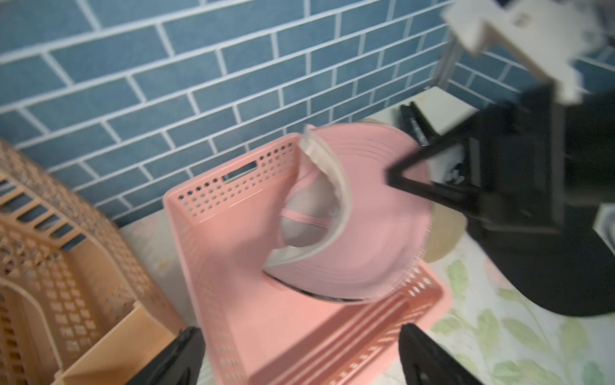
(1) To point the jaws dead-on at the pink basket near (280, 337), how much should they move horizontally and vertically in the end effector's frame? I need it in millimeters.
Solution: Left 27 mm, down 192 mm
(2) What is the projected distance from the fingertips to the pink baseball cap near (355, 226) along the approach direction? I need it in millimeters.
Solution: 108 mm
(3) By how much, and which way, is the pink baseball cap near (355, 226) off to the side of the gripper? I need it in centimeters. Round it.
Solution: Right 5 cm
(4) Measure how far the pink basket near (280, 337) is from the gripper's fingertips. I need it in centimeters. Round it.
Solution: 23 cm
